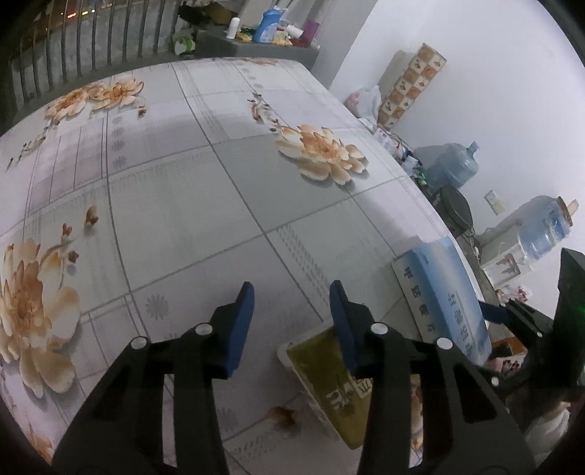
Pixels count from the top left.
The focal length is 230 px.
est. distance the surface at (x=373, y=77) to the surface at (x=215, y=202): 1605 mm
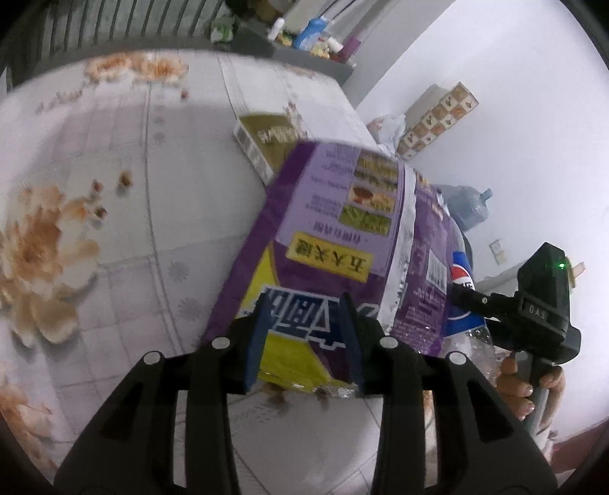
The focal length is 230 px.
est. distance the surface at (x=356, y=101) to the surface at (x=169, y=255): 1385 mm
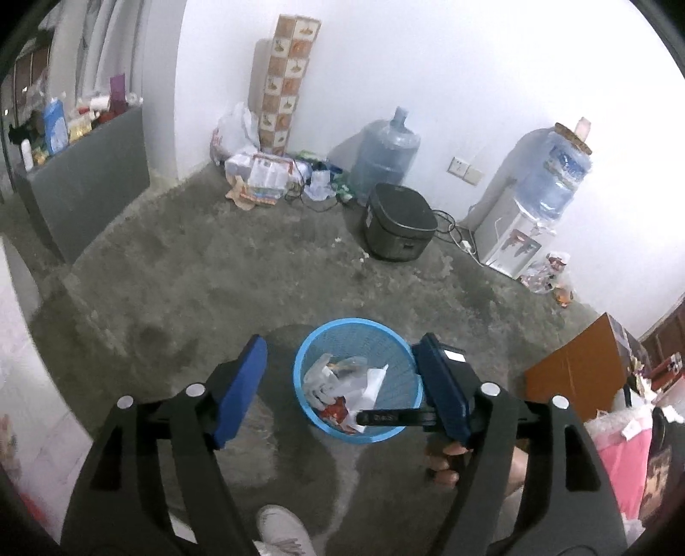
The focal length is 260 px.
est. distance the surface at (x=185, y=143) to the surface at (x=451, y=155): 1248 mm
